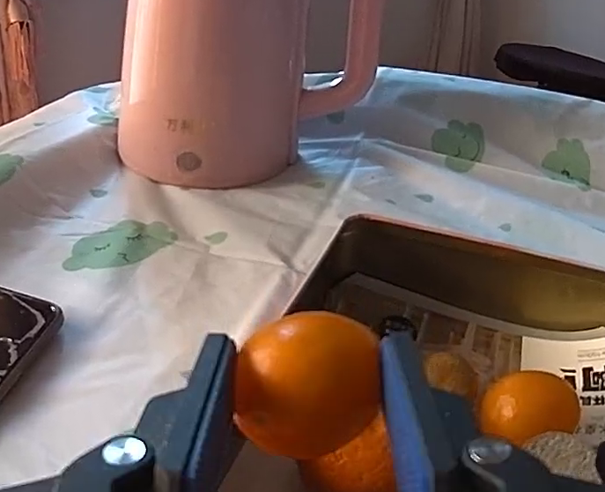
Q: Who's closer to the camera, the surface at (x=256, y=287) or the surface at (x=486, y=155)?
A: surface at (x=256, y=287)
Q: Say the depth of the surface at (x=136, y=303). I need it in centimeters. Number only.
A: 25.7
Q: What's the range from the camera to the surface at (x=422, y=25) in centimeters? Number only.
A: 213.5
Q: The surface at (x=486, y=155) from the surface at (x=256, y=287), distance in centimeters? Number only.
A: 23.3
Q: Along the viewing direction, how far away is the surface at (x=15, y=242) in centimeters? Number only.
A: 28.7
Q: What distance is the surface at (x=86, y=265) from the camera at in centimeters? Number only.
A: 28.0
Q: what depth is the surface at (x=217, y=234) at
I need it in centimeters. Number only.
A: 31.8
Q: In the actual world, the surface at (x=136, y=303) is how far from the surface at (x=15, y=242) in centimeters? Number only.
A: 9.6
